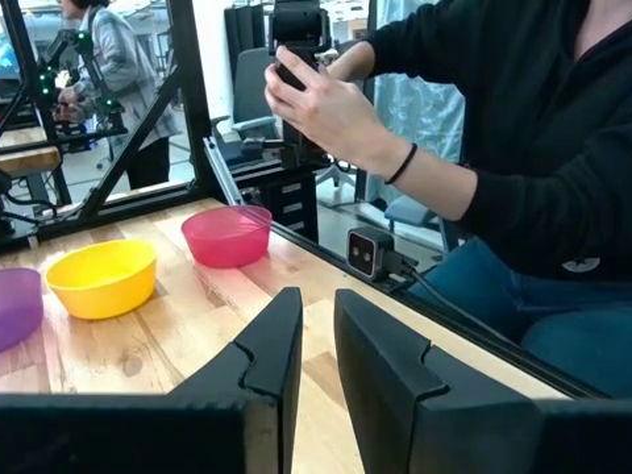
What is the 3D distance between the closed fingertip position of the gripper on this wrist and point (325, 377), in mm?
242

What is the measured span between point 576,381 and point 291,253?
327 millimetres

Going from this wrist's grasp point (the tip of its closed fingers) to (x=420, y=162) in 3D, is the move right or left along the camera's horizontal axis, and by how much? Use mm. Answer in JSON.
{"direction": "right", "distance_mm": 93}

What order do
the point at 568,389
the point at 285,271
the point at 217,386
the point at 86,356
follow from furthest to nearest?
the point at 285,271, the point at 86,356, the point at 568,389, the point at 217,386

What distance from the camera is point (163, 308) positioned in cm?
44.0

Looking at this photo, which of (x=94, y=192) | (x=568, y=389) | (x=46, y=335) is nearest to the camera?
(x=568, y=389)

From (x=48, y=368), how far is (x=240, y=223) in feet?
1.017

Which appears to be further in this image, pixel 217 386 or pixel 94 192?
pixel 94 192

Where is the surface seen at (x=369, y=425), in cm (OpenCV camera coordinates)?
(1.0, 3.5, 8.0)

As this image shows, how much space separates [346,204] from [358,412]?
317.7 centimetres

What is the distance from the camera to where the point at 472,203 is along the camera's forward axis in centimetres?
39.9

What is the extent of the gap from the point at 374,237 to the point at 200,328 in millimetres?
197

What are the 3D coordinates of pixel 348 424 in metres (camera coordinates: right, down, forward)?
(0.021, 0.128, 0.290)

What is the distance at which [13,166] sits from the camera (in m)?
0.679

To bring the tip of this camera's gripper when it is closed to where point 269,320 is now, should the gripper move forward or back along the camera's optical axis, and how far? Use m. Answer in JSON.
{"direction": "back", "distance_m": 0.025}

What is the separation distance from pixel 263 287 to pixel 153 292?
12.9 cm

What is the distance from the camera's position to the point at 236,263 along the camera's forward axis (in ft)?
1.728

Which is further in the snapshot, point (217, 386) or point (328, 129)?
point (328, 129)

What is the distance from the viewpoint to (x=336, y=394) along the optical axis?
0.316 m

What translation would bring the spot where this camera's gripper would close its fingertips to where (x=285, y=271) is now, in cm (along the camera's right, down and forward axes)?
(-3.9, 2.1, 39.0)

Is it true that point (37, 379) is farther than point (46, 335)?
No

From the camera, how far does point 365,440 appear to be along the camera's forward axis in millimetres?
82

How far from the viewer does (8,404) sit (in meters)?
0.032

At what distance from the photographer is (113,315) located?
43.0cm

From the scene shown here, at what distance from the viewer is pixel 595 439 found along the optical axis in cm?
3.7

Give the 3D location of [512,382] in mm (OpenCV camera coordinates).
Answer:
(141, 105, 317)

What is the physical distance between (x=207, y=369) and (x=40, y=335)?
17.25 inches
